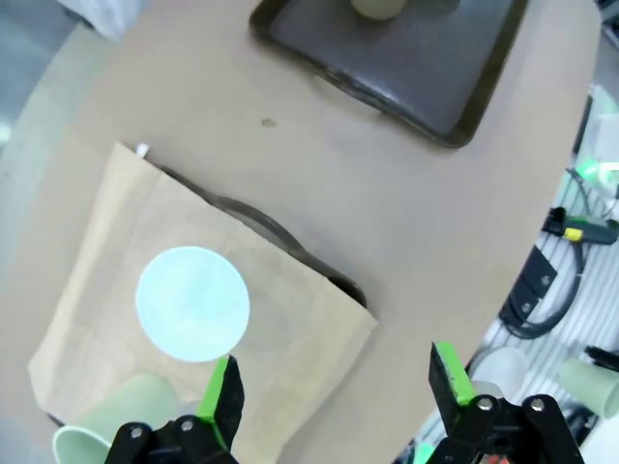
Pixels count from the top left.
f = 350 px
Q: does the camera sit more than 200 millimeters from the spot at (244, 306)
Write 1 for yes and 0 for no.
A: 1
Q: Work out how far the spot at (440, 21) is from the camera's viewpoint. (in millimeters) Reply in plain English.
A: The camera sees the spot at (440, 21) at a depth of 372 millimeters.
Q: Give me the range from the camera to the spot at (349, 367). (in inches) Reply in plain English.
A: The spot at (349, 367) has a depth from the camera of 15.0 inches.
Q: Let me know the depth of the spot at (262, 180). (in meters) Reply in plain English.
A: The camera sees the spot at (262, 180) at a depth of 0.375 meters.
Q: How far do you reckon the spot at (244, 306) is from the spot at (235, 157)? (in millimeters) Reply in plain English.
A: The vector from the spot at (244, 306) to the spot at (235, 157) has a length of 163 millimeters.
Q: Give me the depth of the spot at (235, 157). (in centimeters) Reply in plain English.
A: The estimated depth of the spot at (235, 157) from the camera is 37.3 centimeters.
